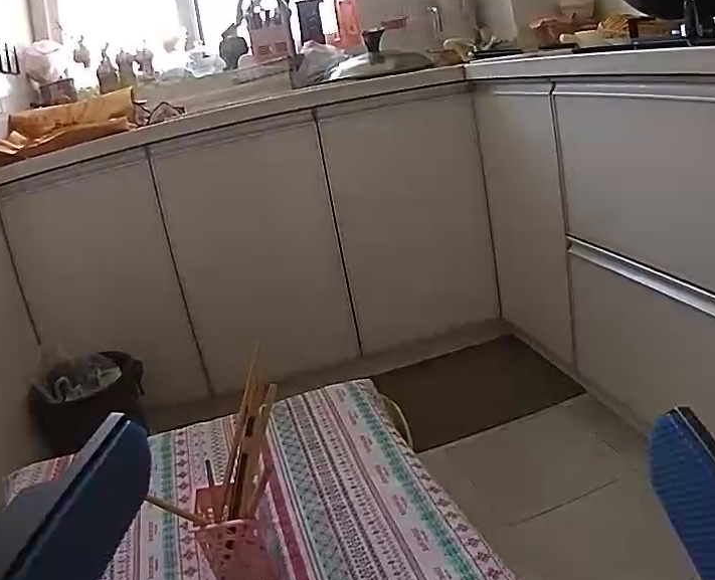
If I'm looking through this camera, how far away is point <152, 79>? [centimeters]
Close to 182.5 cm.
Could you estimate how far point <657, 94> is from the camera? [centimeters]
Estimated at 82.2 cm.
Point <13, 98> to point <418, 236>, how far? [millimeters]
It's about 1218 mm.
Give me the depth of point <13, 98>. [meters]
Somewhere near 1.520 m.
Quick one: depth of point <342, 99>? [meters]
Somewhere near 1.409 m.
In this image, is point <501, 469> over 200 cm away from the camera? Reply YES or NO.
NO
